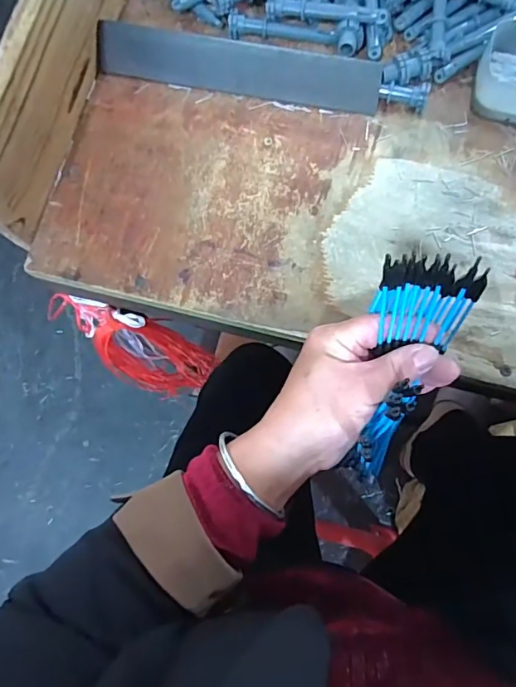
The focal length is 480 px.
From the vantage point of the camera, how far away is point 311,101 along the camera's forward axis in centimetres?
38.8

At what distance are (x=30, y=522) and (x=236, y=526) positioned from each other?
1.05 m

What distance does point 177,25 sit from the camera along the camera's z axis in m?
0.41

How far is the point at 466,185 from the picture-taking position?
14.48 inches

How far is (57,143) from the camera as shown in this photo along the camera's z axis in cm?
37.6

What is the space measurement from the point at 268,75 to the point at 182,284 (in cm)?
18.5

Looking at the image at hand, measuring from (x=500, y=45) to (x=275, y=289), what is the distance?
26.9 centimetres

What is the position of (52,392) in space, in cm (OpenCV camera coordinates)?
(-49.0, 11.7, 117.1)

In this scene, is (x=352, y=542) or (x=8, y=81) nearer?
(x=8, y=81)

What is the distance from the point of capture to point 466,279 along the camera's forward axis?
0.26 meters

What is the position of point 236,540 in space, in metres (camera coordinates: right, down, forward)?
(-0.013, 0.115, 0.281)

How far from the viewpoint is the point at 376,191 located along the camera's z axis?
0.37 metres

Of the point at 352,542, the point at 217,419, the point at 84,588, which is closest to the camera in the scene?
the point at 84,588

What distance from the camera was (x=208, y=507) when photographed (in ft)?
0.92

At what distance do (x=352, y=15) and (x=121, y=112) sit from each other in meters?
0.20

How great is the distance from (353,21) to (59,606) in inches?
17.70

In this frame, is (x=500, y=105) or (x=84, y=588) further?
(x=500, y=105)

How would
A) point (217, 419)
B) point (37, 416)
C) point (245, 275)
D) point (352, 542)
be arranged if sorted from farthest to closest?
1. point (37, 416)
2. point (352, 542)
3. point (217, 419)
4. point (245, 275)

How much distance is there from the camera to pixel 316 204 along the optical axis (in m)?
0.37

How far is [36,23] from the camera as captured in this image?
0.32m

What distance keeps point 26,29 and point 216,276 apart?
0.20m

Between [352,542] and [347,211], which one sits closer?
[347,211]

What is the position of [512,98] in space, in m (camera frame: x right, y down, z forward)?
(0.201, -0.194, 0.369)
